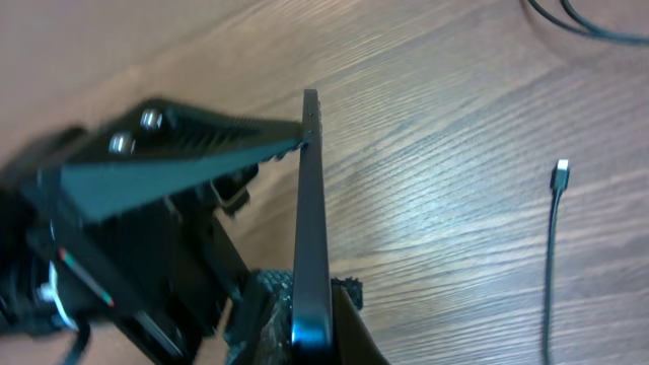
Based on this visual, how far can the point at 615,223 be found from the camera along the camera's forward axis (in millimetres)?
281

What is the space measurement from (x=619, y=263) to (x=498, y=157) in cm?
12.8

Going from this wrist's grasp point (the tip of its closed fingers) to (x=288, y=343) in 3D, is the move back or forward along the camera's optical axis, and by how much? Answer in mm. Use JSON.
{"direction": "back", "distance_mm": 33}

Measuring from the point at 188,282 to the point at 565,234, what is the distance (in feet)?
1.016

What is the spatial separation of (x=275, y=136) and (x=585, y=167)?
1.033 ft

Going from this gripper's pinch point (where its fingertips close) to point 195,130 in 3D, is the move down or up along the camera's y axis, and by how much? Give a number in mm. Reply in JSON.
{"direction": "up", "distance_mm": 56}

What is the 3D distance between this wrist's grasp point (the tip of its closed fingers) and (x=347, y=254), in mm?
251

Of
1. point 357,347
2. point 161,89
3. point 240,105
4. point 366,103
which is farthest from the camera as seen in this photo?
point 161,89

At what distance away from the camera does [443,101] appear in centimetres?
35.1

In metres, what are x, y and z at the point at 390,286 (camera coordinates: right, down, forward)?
(0.068, 0.103, 0.321)

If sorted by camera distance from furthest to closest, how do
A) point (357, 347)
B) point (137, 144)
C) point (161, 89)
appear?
point (161, 89)
point (137, 144)
point (357, 347)

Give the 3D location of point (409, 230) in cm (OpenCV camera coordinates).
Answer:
(8.7, 4.9, 32.8)

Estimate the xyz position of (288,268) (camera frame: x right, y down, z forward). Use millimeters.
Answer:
(-36, 94, 355)

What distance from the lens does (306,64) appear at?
1.358 feet

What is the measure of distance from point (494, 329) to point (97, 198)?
1.032 ft

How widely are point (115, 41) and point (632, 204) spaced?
0.628 metres

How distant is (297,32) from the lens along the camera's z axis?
43.1 cm

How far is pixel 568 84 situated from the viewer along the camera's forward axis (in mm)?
319

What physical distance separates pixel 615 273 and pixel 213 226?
1.058 feet

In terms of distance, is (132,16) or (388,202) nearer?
(388,202)

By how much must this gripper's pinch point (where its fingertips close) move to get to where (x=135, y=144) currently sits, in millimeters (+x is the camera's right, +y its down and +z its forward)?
(-67, -48, 23)

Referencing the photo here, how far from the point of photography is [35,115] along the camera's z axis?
544 millimetres

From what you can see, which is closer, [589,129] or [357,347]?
[357,347]

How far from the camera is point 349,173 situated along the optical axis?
14.24 inches

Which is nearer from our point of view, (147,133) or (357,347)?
(357,347)

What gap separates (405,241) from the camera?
327 millimetres

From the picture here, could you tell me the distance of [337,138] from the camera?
1.235 ft
